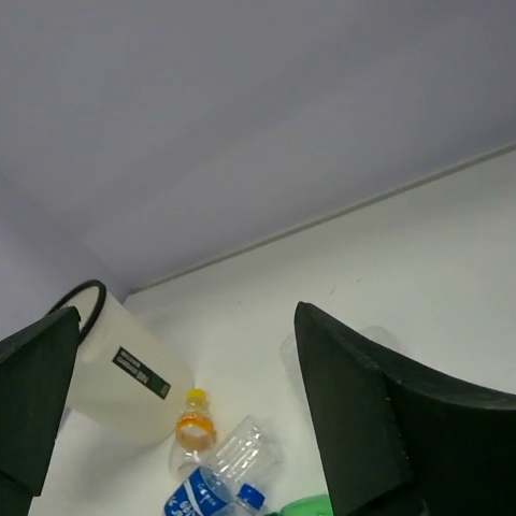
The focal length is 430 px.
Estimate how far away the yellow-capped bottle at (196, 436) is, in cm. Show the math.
Real size ≈ 5.9 cm
Endpoints: (175, 432), (215, 440)
Apparent size = √((215 - 175)² + (440 - 432)²) = 41 px
Distance from the camera = focal length · real size / apparent size = 430 · 5.9 / 41 = 61.9 cm
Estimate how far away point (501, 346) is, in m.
0.454
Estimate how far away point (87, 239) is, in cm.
113.8
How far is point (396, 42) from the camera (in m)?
0.604
